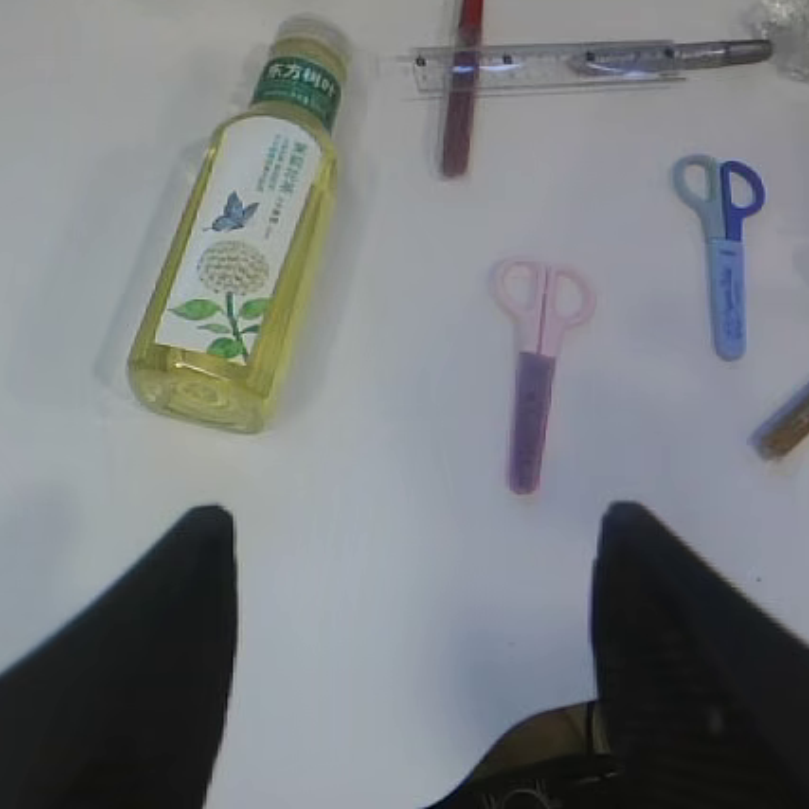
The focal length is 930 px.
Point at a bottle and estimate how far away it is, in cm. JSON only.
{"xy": [211, 355], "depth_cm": 36.4}
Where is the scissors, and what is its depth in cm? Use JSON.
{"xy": [715, 207], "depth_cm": 51.4}
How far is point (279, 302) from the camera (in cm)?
38.6
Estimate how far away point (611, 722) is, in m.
0.111
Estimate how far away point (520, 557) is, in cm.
41.7
